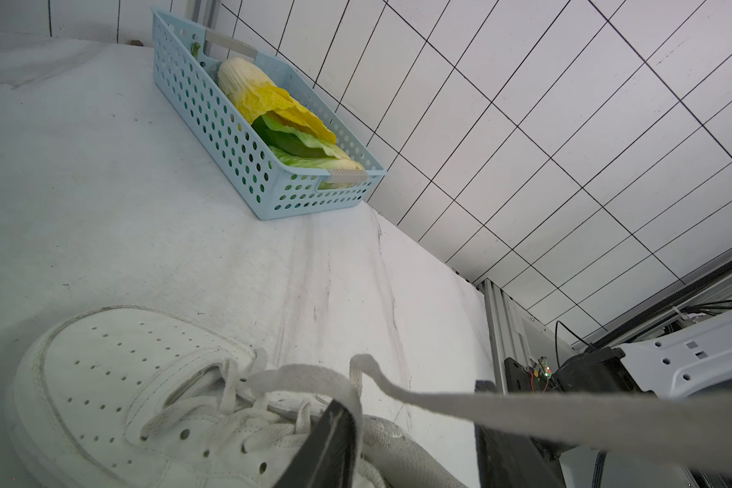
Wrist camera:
**Question:** side-to-side offset of the pale blue perforated plastic basket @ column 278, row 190 from fingertips
No need to be exact.
**Answer:** left: 132 millimetres

**Question:** Give the along-axis distance from the fingertip plane to the pale blue perforated plastic basket. No need to be exact.
**Answer:** ~229 millimetres

**Question:** From the hand camera, give the pale blue perforated plastic basket's vertical offset from the gripper centerline. No need to be exact.
**Answer:** up: 4 millimetres

